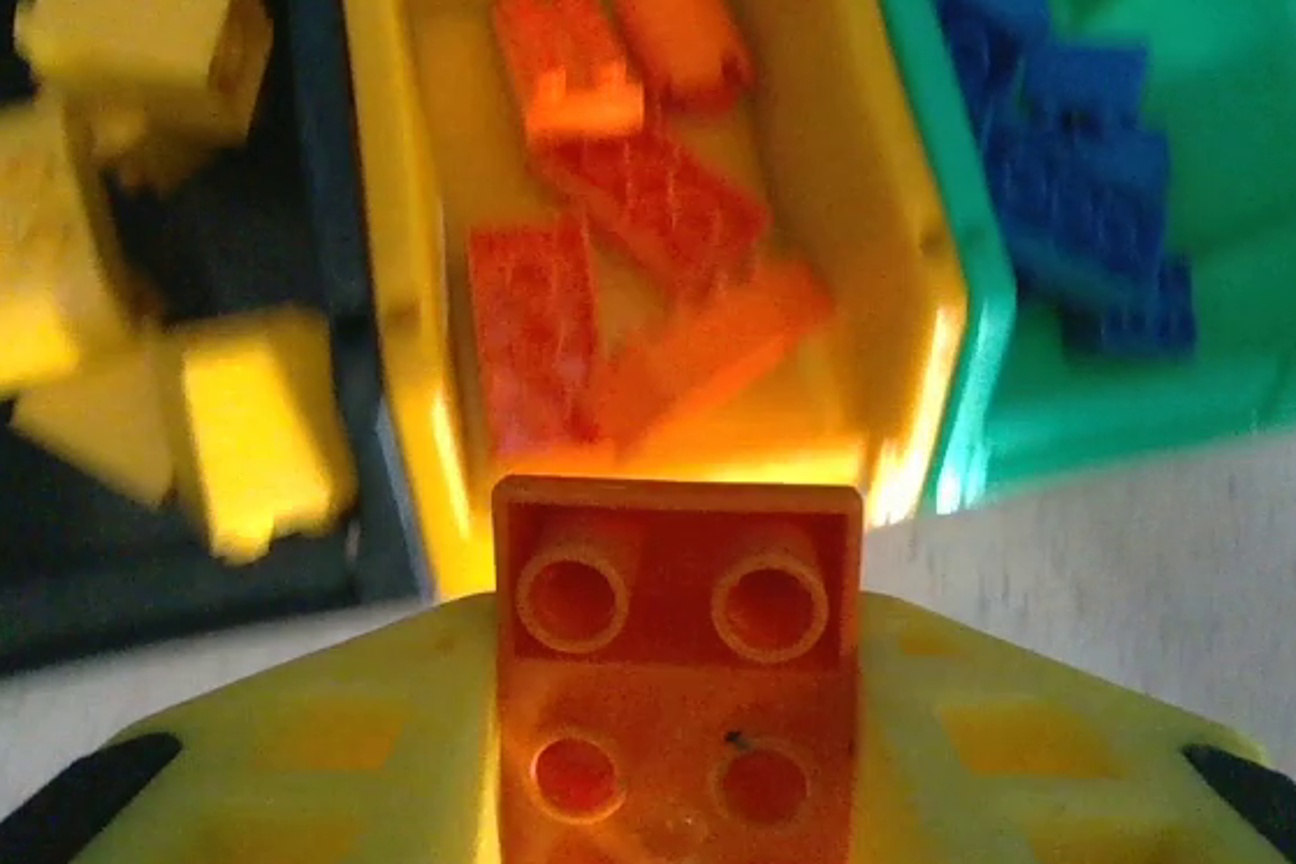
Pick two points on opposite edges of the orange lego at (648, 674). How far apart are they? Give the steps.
True size ≈ 3.0 cm
Edge pixels: (499, 674), (856, 674)
Apparent size = 856 - 499 = 357 px
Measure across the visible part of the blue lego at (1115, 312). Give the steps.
True size ≈ 3.7 cm
Edge pixels: (1065, 318), (1191, 305)
Apparent size = sqrt((1191 - 1065)^2 + (318 - 305)^2) = 127 px
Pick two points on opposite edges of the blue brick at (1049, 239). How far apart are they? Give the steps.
True size ≈ 3.4 cm
Edge pixels: (1025, 279), (1091, 173)
Apparent size = sqrt((1091 - 1025)^2 + (279 - 173)^2) = 125 px
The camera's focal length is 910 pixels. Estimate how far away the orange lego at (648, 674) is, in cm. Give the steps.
Distance from the camera = focal length * true size / apparent size = 910 * 3.0 / 357 = 7.6 cm
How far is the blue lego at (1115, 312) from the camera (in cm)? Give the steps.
Distance from the camera = focal length * true size / apparent size = 910 * 3.7 / 127 = 26.5 cm
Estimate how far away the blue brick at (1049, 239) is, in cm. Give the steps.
Distance from the camera = focal length * true size / apparent size = 910 * 3.4 / 125 = 24.8 cm
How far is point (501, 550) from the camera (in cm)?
7.8
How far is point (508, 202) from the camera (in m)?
0.260
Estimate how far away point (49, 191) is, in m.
0.194
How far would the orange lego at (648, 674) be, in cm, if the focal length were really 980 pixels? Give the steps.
Distance from the camera = focal length * true size / apparent size = 980 * 3.0 / 357 = 8.2 cm
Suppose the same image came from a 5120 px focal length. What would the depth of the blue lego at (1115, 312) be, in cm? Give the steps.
Distance from the camera = focal length * true size / apparent size = 5120 * 3.7 / 127 = 149.2 cm
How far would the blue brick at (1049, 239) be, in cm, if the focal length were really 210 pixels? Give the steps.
Distance from the camera = focal length * true size / apparent size = 210 * 3.4 / 125 = 5.7 cm
